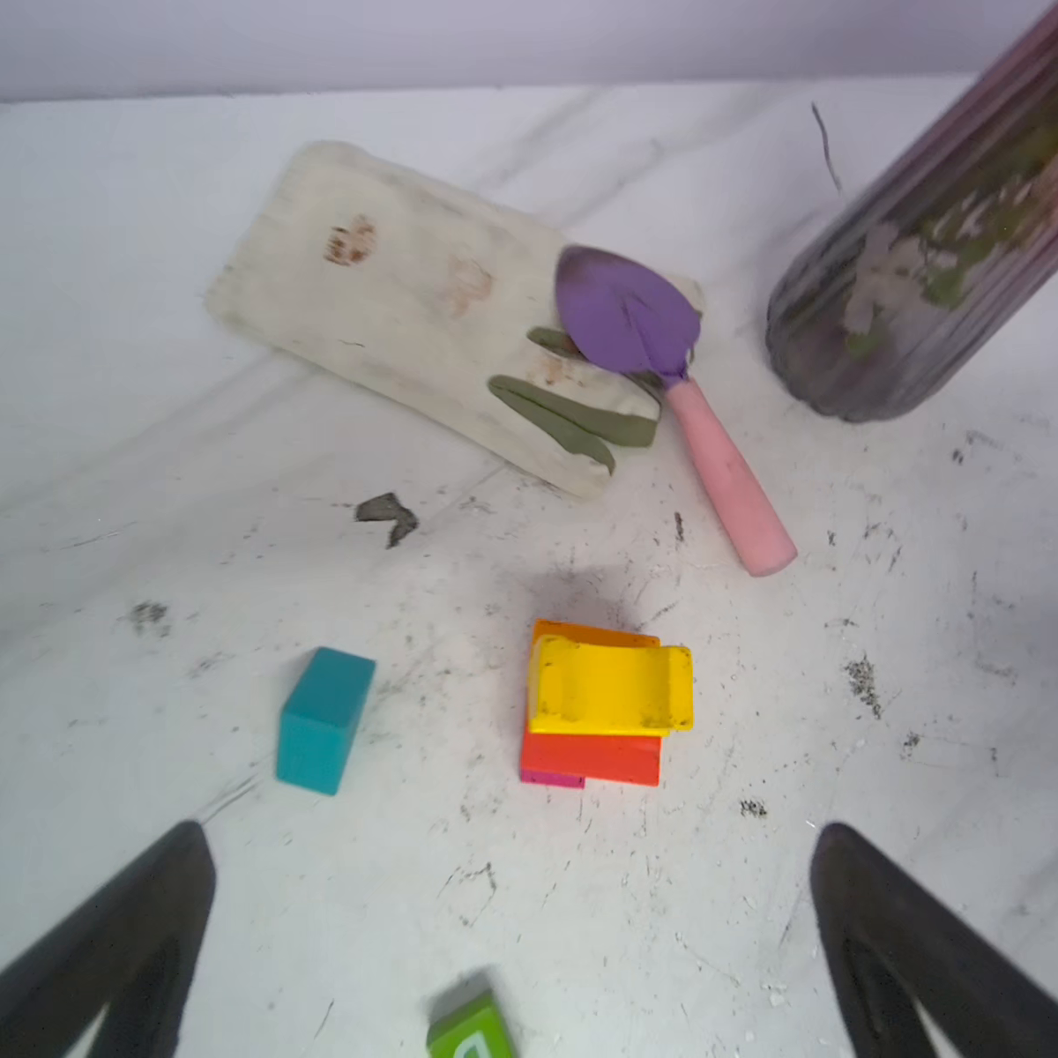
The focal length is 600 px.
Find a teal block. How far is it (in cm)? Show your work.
Position in the image: (324, 719)
Edges: (283, 707), (356, 730)
Span in pixels = sqrt((356 - 283)**2 + (730 - 707)**2) = 77 px
Actual span ~ 3.2 cm
Depth = focal length * actual span / span in pixels = 600 * 3.2 / 77 = 24.9 cm
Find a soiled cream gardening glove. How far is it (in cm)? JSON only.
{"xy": [419, 294], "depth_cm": 33.6}
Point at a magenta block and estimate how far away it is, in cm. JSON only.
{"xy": [551, 778], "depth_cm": 26.7}
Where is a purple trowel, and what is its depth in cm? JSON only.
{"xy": [630, 316], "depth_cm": 32.2}
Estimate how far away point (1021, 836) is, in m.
0.287
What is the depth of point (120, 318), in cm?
33.0
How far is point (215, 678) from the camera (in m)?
0.282
